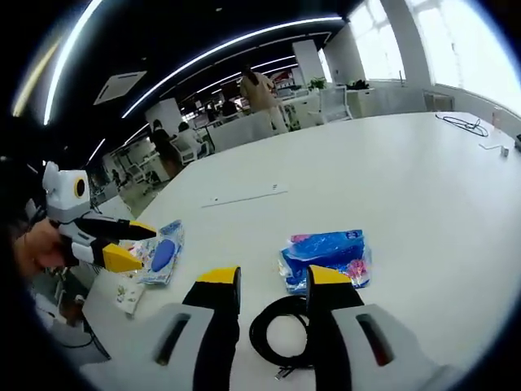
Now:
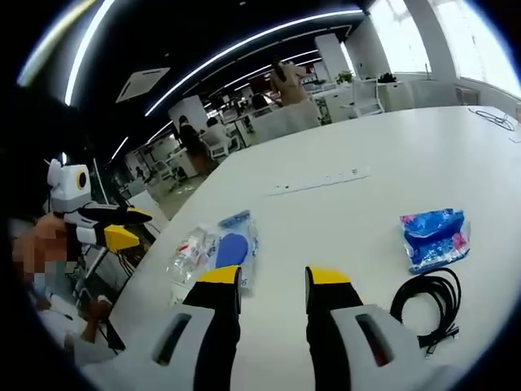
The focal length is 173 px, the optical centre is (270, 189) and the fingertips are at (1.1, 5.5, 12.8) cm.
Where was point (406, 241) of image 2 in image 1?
[284, 262]
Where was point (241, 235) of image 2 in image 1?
[171, 241]
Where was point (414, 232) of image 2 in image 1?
[295, 254]
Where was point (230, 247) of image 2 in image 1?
[163, 250]
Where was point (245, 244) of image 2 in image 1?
[172, 249]
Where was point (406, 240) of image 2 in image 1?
[285, 261]
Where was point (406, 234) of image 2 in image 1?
[284, 255]
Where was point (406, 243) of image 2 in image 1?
[283, 264]
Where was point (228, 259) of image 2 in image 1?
[159, 260]
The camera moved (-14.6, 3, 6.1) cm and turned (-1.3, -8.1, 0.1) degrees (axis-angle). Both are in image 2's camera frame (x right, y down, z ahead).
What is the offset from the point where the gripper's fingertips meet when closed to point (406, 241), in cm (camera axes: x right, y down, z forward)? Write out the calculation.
In image 1: (284, 262)
Lens distortion: too large to triangulate
Depth: about 19.1 cm
Right of the camera: about 20.7 cm
Down from the camera: about 7.8 cm
Offset = (right, down, depth) - fingertips = (20.7, 7.8, 19.1) - (1.1, 5.5, 12.8) = (19.6, 2.3, 6.3) cm
Between the fingers? no
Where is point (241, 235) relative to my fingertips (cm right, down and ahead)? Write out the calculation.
In image 1: (171, 241)
Lens distortion: too large to triangulate
Depth: about 38.0 cm
Right of the camera: about -6.5 cm
Down from the camera: about 10.5 cm
Offset = (right, down, depth) - fingertips = (-6.5, 10.5, 38.0) - (1.1, 5.5, 12.8) = (-7.6, 5.0, 25.2) cm
Between the fingers? no
